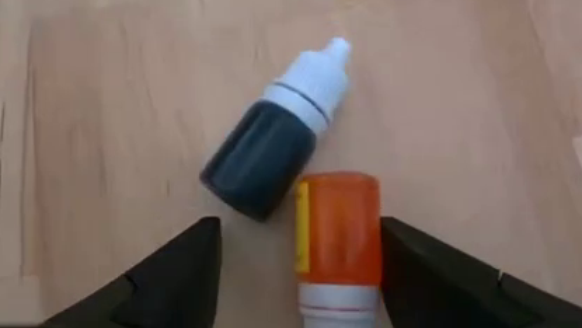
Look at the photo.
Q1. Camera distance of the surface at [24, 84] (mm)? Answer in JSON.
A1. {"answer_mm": 109}

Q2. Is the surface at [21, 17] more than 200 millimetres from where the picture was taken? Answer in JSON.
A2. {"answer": false}

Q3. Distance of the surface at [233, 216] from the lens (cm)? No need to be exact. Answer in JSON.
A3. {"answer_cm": 10}

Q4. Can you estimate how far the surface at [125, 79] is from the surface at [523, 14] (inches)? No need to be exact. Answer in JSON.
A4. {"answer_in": 4}

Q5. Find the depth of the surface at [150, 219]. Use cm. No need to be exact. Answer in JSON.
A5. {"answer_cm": 10}

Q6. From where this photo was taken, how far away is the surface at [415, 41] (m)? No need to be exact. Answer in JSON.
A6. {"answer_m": 0.11}

